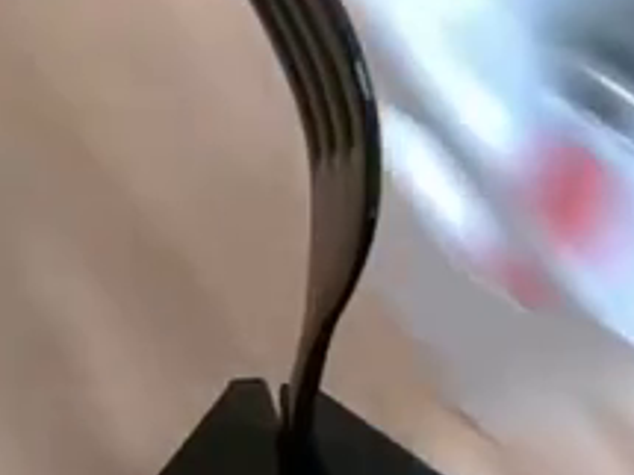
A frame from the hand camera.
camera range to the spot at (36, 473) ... 0.238 metres
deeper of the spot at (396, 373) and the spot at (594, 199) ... The spot at (594, 199)
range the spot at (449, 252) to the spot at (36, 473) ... 0.120 metres
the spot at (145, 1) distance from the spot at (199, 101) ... 0.043 metres
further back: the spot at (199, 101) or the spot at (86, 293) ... The spot at (199, 101)
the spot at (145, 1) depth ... 0.324 metres
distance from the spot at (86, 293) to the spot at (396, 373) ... 0.094 metres
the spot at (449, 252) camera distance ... 0.252 metres
